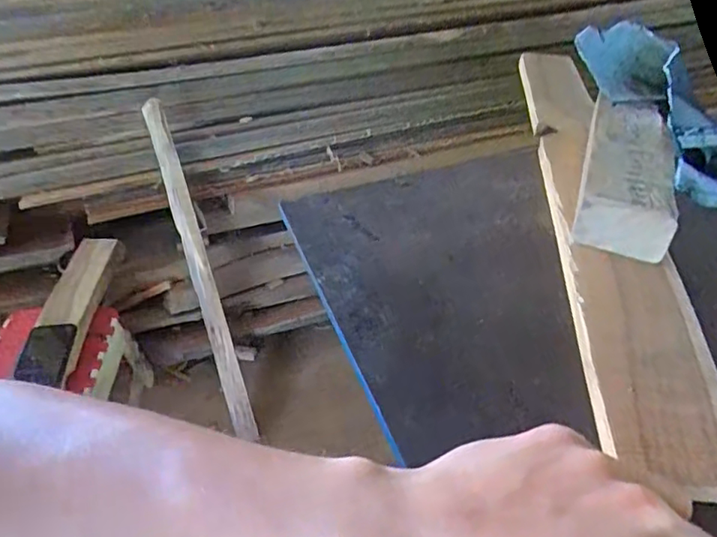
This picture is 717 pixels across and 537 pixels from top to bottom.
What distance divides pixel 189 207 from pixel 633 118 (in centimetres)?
93.4

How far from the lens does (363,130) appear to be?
4.078ft

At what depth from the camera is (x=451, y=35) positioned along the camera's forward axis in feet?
4.03

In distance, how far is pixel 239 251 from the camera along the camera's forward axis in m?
1.28

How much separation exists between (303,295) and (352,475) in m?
1.05

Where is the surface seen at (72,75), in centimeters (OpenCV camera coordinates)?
(-62.2, -42.0, 124.0)

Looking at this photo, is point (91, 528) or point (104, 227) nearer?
point (91, 528)

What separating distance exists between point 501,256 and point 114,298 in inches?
40.12

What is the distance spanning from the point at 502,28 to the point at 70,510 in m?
1.24

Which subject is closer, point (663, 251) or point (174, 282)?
point (663, 251)

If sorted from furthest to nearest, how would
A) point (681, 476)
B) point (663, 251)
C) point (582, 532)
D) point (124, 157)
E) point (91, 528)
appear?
point (124, 157)
point (663, 251)
point (681, 476)
point (91, 528)
point (582, 532)

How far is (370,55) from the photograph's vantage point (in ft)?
4.11

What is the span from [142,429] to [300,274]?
3.390ft

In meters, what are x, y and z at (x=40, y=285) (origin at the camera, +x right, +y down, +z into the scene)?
(-0.689, 0.037, 1.238)

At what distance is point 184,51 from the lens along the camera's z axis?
1.20 metres

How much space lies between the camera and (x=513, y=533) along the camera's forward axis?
0.18 meters

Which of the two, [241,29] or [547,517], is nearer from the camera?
[547,517]

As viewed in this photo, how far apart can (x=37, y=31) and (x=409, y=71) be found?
0.79m

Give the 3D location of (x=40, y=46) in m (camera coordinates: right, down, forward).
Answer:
(-0.677, -0.472, 1.216)

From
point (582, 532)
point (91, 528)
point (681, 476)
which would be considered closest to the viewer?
point (582, 532)

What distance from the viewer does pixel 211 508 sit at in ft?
0.66

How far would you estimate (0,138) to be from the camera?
1.26 m

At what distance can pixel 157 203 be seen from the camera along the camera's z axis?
3.967ft
